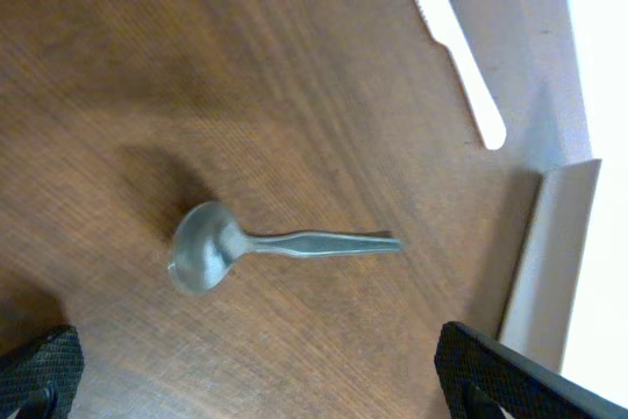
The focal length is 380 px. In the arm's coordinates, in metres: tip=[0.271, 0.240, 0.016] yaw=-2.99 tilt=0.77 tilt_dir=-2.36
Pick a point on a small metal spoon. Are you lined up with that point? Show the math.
Small metal spoon: pixel (211, 240)
Where the gripper would land if lowered vertically: (192, 311)
Error right in the image ≈ 0.001 m
Error up in the image ≈ 0.024 m
Image right, in the arm's axes = (cos(yaw), sin(yaw)) = (cos(-2.99), sin(-2.99)) = (-0.989, -0.151)
Image up, in the arm's axes = (-sin(yaw), cos(yaw)) = (0.151, -0.989)
Move = error right * image right + error up * image up = 0.001 * (-0.989, -0.151) + 0.024 * (0.151, -0.989) = (0.003, -0.024) m
Goal = tip + move = (0.271, 0.240) + (0.003, -0.024) = (0.274, 0.216) m
Distance to move = sqrt(0.003^2 + (-0.024)^2) = 0.024 m
Lined up (within 0.02 m)? 0.024 >= 0.02, so no
